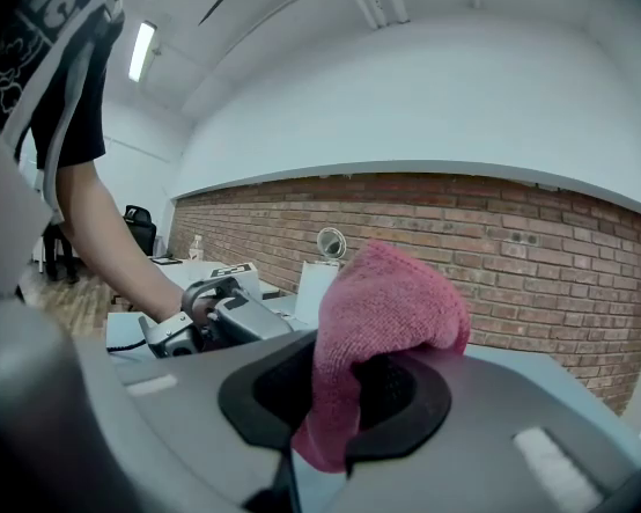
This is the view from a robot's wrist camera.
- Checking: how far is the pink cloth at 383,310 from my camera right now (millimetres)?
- 79 mm
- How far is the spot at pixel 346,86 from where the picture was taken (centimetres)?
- 73.7 cm
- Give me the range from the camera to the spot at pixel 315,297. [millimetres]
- 604 mm
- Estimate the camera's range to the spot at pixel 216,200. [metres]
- 1.669 m
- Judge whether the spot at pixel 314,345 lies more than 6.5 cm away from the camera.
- yes
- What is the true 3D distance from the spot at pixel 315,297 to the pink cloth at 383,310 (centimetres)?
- 53.9 cm
